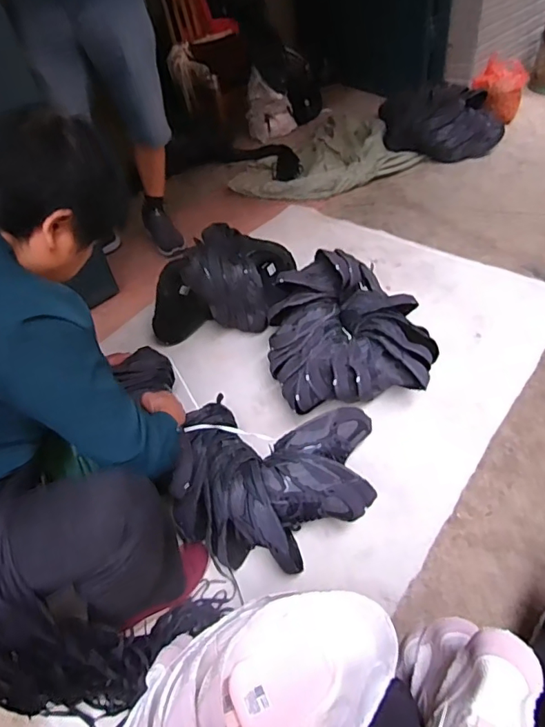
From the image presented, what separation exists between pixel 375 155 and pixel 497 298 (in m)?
0.909

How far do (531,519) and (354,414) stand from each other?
1.376 ft

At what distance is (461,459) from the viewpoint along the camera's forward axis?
44.00 inches

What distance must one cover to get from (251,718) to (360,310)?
960 mm

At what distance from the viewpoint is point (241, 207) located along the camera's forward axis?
6.565ft

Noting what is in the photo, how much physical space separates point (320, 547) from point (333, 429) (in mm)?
237

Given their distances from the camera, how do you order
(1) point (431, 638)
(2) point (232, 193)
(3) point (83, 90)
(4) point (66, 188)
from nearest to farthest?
(1) point (431, 638) → (4) point (66, 188) → (3) point (83, 90) → (2) point (232, 193)

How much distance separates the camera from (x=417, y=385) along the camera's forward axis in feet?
3.764

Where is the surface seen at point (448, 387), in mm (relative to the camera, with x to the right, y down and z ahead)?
(452, 61, 1261)

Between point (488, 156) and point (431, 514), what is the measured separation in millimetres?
1789

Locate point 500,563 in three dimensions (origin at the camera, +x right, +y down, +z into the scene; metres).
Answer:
(0.441, 0.387, 0.948)

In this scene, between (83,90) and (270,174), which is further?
(270,174)

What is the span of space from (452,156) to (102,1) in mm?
1487

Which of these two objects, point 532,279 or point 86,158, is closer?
point 86,158

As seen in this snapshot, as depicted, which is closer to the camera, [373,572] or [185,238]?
[373,572]

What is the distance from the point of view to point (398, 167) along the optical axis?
82.33 inches

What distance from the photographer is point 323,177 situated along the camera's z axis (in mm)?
1960

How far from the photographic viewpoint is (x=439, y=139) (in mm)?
2084

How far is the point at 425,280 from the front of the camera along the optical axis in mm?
1544

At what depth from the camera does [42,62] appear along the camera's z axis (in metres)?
1.359

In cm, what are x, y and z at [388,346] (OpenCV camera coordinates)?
(27.1, -3.9, 114.3)

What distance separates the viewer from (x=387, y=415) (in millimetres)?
1199

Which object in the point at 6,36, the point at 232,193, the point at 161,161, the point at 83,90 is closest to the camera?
the point at 6,36
